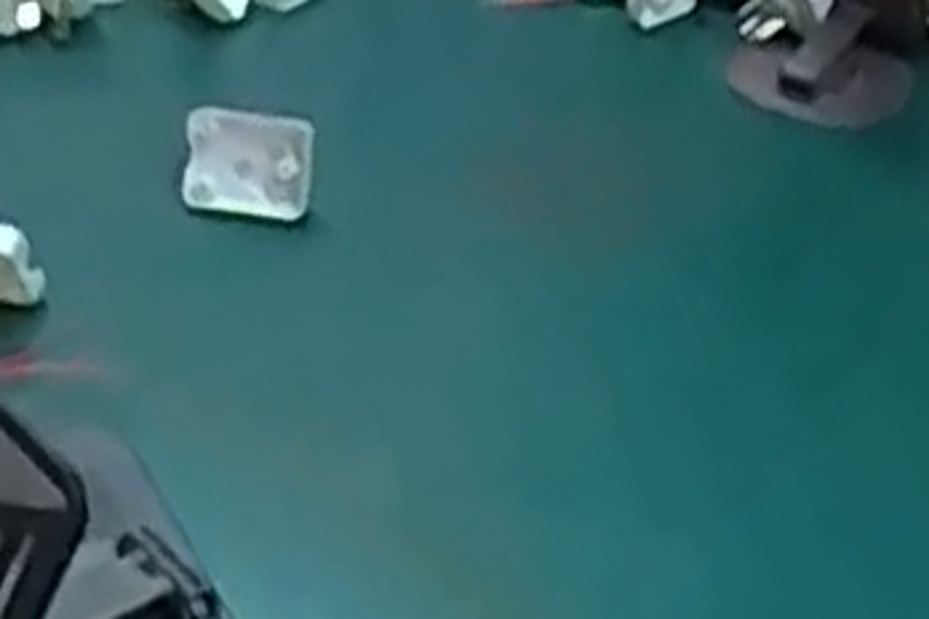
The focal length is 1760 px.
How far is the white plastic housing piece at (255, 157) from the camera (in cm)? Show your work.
Edge pixels: (183, 169), (313, 169)
Physical size ≈ 5.2 cm
Apparent size = 313 - 183 = 130 px
Distance = focal length × physical size / apparent size = 1760 × 5.2 / 130 = 70.4 cm
